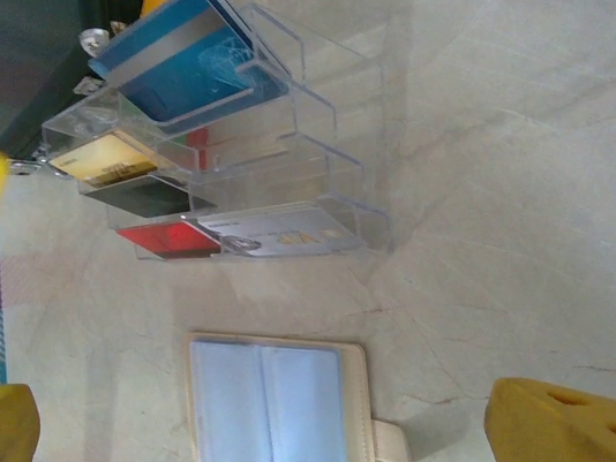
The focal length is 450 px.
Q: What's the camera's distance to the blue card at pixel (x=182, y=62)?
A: 19.5 cm
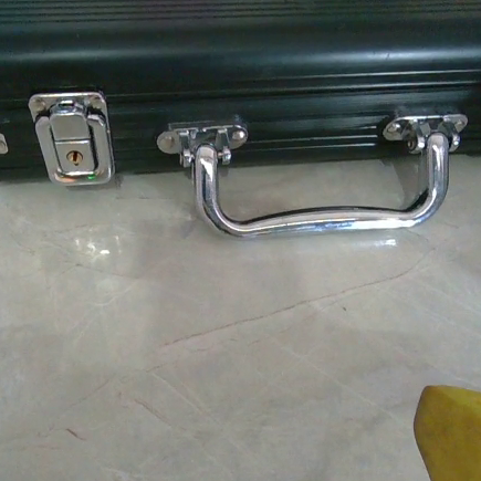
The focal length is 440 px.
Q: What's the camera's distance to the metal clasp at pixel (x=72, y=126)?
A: 15.6 cm
